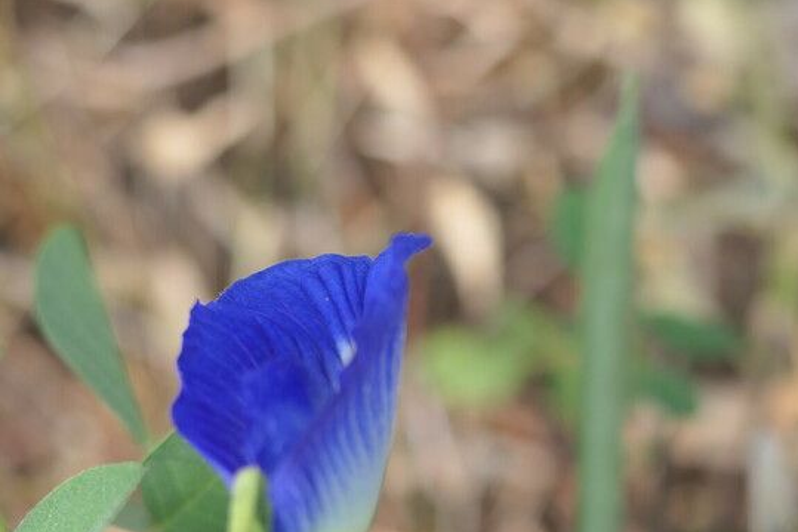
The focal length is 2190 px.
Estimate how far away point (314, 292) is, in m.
0.247
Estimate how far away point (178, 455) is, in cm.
27.2
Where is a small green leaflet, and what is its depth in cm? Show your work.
Pixel: (82, 325)
Edge pixels: (46, 237), (141, 443)
Apparent size = sqrt((141 - 46)^2 + (443 - 237)^2) = 227 px
True size: about 3.0 cm
Distance from the camera = focal length * true size / apparent size = 2190 * 3.0 / 227 = 28.9 cm
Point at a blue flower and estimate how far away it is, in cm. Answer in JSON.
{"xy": [301, 386], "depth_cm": 24.4}
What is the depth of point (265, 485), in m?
0.241
